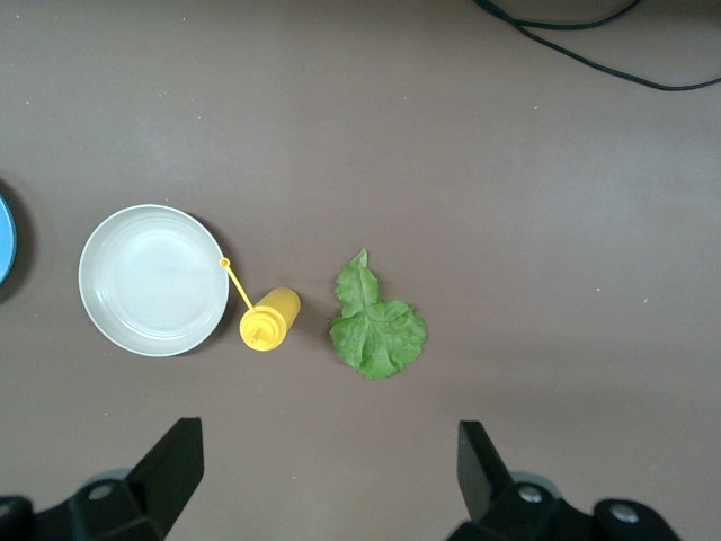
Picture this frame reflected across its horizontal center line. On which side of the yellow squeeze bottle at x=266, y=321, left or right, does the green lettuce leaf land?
right
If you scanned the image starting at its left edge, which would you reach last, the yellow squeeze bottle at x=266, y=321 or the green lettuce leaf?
the green lettuce leaf
